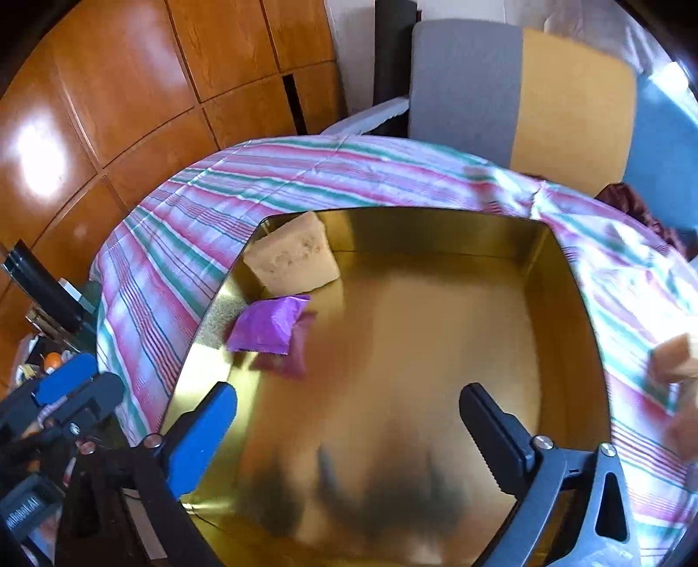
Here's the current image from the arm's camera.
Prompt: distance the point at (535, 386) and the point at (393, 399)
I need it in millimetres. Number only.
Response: 111

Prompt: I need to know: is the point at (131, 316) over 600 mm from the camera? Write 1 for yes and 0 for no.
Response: 0

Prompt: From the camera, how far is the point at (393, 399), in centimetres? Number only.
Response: 17.7

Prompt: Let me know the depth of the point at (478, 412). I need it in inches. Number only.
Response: 3.4

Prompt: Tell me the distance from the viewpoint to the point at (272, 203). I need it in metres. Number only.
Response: 0.361

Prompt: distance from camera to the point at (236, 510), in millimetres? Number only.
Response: 141

